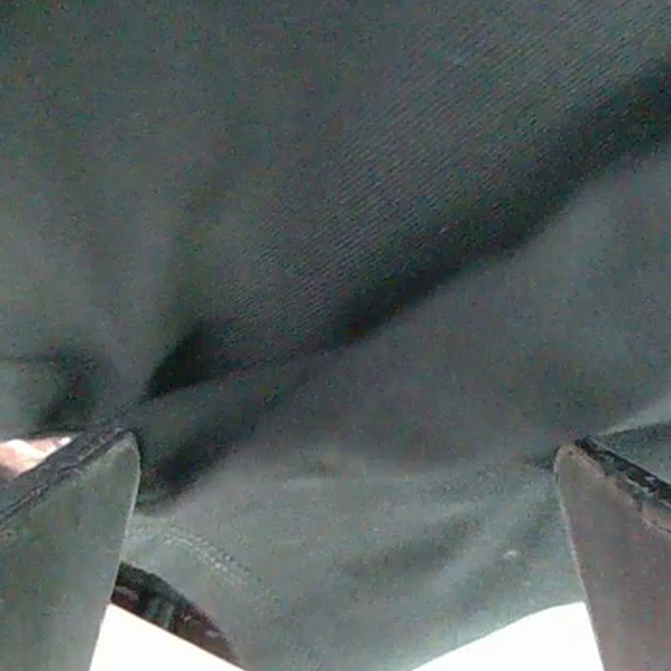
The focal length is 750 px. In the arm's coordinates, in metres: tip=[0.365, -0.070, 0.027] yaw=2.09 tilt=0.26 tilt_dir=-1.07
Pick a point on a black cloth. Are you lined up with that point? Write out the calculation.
Black cloth: pixel (376, 196)
Spot straight below the gripper: (346, 450)
Offset right in the picture: about 0.000 m
Offset up in the picture: about 0.051 m
Picture right, in the arm's axes = (cos(yaw), sin(yaw)) = (cos(2.09), sin(2.09)) = (-0.496, 0.868)
Picture up, in the arm's axes = (-sin(yaw), cos(yaw)) = (-0.868, -0.496)
Move = offset right * picture right + offset up * picture up = 0.000 * (-0.496, 0.868) + 0.051 * (-0.868, -0.496) = (-0.044, -0.025) m
New position = tip + move = (0.365, -0.070) + (-0.044, -0.025) = (0.321, -0.095) m
Length of the move = sqrt((-0.044)^2 + (-0.025)^2) = 0.051 m
Lined up (within 0.02 m)? 0.051 >= 0.02, so no
